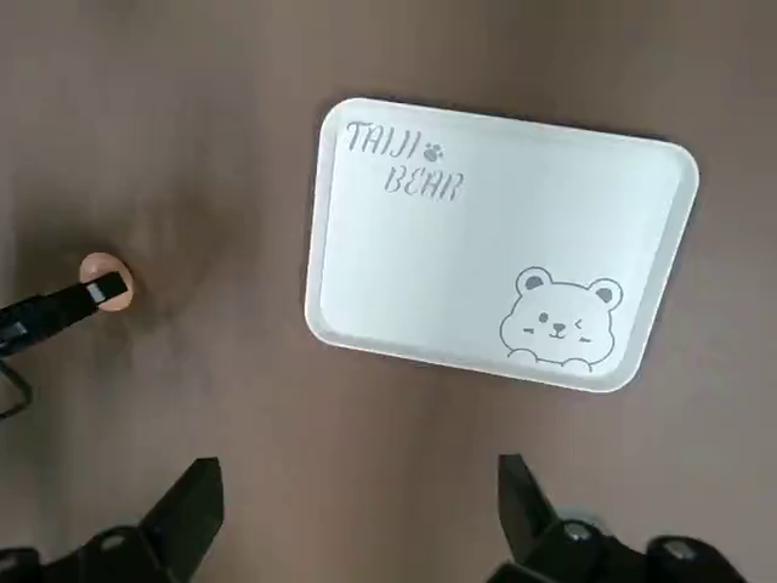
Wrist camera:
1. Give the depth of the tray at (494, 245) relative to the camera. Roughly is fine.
Roughly 41 cm
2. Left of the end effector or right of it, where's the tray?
Right
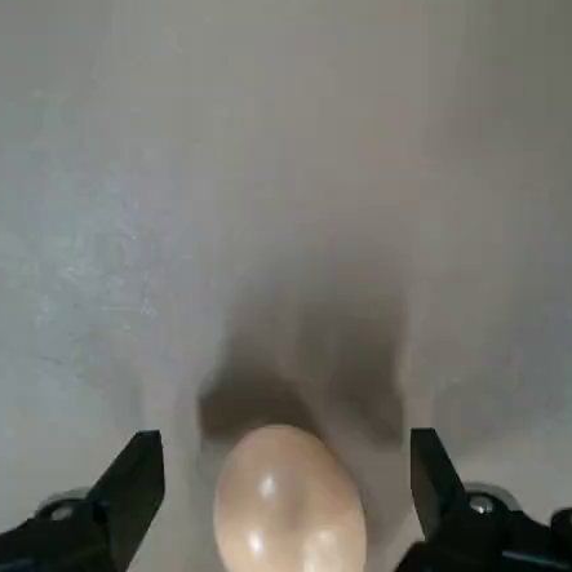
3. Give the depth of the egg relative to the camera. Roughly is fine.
Roughly 13 cm
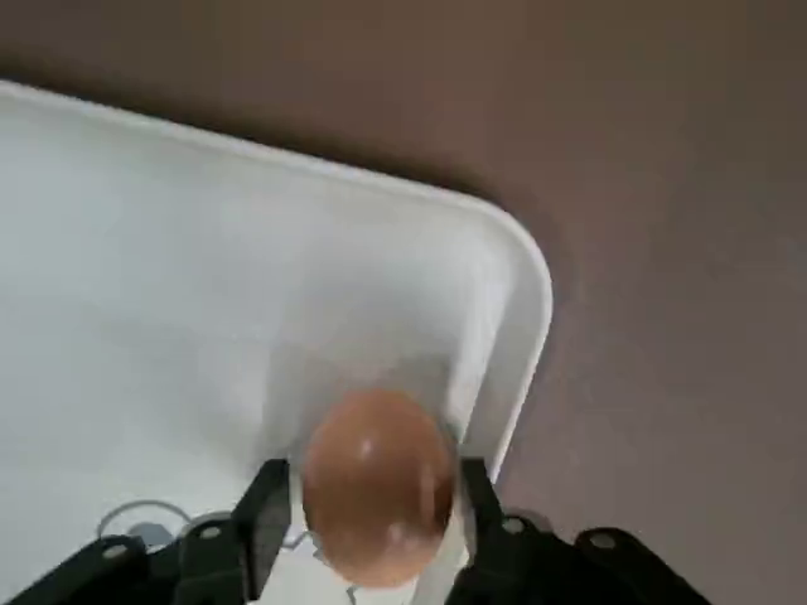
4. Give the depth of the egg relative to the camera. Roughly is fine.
Roughly 13 cm
